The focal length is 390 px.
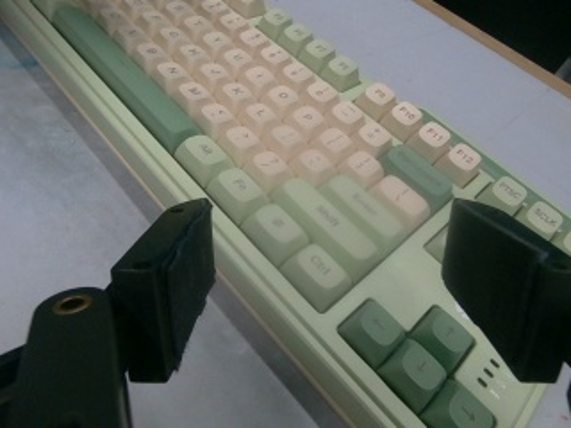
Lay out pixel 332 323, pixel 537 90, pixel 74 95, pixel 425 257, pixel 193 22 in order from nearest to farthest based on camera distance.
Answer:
1. pixel 332 323
2. pixel 425 257
3. pixel 74 95
4. pixel 193 22
5. pixel 537 90

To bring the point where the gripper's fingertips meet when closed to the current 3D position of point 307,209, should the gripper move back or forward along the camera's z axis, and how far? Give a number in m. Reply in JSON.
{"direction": "forward", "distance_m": 0.045}

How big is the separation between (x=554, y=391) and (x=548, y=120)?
0.814 ft

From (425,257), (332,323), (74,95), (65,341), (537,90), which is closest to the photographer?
(65,341)

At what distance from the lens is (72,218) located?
16.6cm

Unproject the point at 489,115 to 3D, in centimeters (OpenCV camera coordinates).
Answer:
(16.5, -8.0, 30.5)

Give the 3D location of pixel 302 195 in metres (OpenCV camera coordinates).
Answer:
(0.007, -0.008, 0.162)

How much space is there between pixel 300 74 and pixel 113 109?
97mm

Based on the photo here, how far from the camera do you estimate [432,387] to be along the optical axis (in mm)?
123

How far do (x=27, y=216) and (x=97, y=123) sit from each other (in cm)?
5.7

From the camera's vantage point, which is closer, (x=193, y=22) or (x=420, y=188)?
(x=420, y=188)

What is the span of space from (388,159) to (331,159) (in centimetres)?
2.8

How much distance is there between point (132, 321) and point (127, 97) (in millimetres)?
146

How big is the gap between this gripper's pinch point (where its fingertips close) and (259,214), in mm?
47

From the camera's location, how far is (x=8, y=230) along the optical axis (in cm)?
15.7

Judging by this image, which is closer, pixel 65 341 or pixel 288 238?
pixel 65 341

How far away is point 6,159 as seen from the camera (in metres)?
0.177

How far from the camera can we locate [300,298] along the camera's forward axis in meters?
0.141

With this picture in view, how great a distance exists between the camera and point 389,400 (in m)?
0.124

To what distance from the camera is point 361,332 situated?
0.132 metres

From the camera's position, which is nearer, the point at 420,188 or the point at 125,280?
the point at 125,280

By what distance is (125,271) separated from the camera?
0.221 feet

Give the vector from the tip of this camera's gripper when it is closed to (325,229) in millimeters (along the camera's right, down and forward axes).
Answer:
(3, -1, 41)

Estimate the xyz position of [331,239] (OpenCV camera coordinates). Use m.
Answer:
(0.018, 0.010, 0.152)

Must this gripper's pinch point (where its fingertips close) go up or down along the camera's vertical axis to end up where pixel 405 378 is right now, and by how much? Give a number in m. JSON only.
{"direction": "down", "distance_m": 0.047}

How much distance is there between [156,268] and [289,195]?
0.097m

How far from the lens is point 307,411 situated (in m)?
0.139
